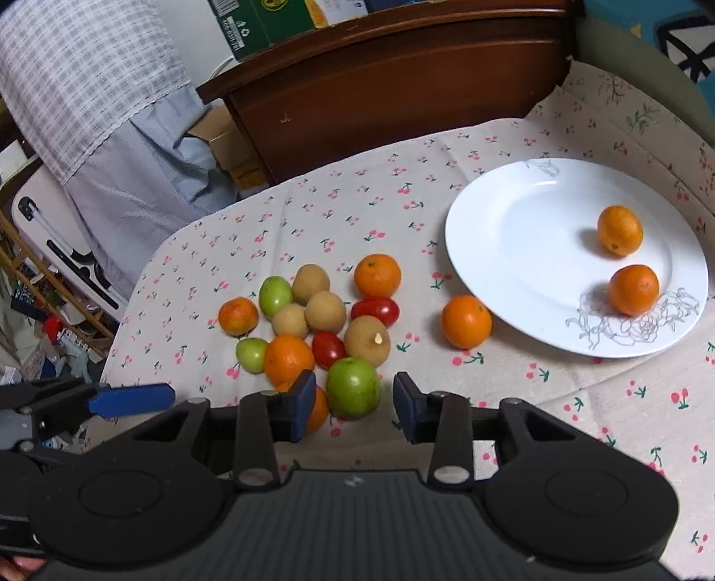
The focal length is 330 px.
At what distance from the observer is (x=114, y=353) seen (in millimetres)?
304

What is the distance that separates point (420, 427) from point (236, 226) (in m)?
0.339

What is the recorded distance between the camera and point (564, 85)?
27.2 cm

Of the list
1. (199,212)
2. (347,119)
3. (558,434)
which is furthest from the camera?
(199,212)

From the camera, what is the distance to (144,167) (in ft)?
1.642

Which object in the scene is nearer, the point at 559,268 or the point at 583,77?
the point at 559,268

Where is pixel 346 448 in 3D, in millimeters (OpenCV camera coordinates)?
(-4, 81, 169)

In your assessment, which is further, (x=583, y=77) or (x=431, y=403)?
(x=583, y=77)

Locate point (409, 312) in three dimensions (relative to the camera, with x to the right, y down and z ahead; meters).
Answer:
(0.037, 0.008, 0.216)

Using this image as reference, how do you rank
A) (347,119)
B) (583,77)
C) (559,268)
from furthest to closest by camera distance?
(347,119), (583,77), (559,268)

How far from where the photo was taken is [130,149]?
47.0 cm

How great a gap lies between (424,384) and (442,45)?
358mm

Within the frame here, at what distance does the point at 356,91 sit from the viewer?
0.350 metres

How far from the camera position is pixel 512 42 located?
0.866ft

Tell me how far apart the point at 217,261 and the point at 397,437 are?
0.889 ft

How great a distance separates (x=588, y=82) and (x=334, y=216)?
1.055 ft

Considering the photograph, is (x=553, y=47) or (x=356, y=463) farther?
(x=553, y=47)

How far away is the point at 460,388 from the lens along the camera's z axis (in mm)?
170

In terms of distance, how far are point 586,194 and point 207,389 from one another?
1.121 feet

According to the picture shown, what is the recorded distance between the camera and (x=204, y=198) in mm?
613

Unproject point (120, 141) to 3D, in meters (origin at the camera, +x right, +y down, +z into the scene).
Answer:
(-0.431, -0.295, 0.455)

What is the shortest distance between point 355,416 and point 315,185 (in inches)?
10.85

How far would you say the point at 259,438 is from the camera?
0.071m
